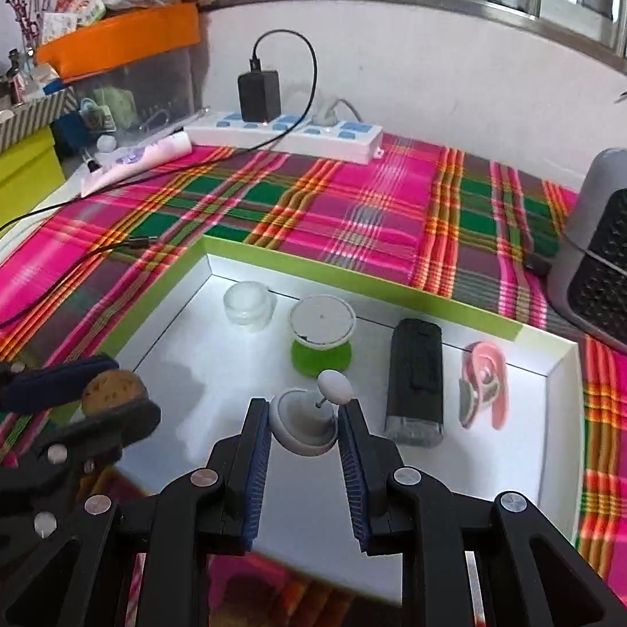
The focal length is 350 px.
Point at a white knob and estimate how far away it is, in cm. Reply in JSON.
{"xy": [336, 388], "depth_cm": 10.7}
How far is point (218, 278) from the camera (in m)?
0.238
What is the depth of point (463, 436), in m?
0.160
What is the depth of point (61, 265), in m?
0.265
